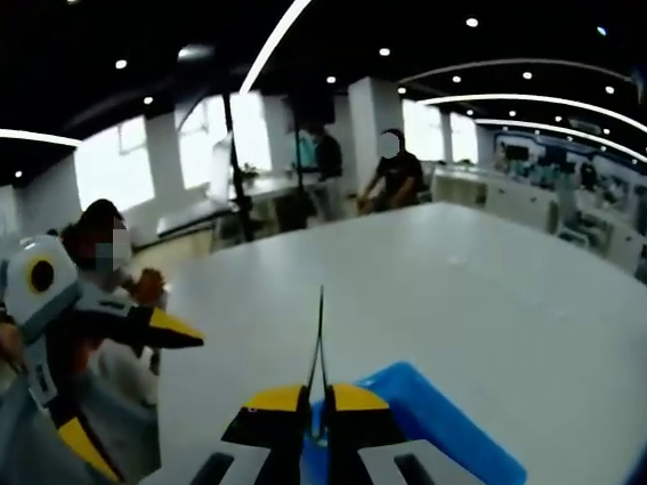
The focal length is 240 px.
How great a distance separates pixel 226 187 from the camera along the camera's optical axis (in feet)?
2.276

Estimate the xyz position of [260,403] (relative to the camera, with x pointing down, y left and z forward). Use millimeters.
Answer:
(61, 24, 75)

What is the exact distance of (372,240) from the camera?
659 millimetres

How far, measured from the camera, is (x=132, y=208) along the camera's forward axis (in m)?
3.034

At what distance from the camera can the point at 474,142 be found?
4.811 m

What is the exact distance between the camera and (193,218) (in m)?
0.690

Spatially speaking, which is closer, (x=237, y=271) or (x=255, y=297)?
(x=255, y=297)

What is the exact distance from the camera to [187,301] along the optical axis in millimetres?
426

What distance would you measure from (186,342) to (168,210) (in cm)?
403.3

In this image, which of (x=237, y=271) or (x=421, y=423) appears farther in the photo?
(x=237, y=271)

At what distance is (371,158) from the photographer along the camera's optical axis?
340.6 centimetres

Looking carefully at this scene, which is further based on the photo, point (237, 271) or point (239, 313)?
point (237, 271)

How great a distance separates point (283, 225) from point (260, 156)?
68.06 inches

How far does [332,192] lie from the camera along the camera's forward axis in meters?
2.247

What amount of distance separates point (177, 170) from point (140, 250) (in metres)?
1.497

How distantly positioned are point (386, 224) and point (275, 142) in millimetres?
3519

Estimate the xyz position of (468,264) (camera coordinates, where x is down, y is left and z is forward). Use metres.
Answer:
(0.042, -0.327, 0.473)

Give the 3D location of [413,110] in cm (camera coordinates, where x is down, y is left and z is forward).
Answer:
(-265.6, -178.5, 403.6)

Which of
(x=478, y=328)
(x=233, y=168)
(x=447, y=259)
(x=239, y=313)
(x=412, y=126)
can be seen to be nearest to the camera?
(x=478, y=328)

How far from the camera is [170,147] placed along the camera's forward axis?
3.080 meters

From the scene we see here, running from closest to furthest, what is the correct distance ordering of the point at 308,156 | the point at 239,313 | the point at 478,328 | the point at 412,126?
1. the point at 478,328
2. the point at 239,313
3. the point at 308,156
4. the point at 412,126

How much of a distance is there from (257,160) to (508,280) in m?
3.892

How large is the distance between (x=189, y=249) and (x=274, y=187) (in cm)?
168.1
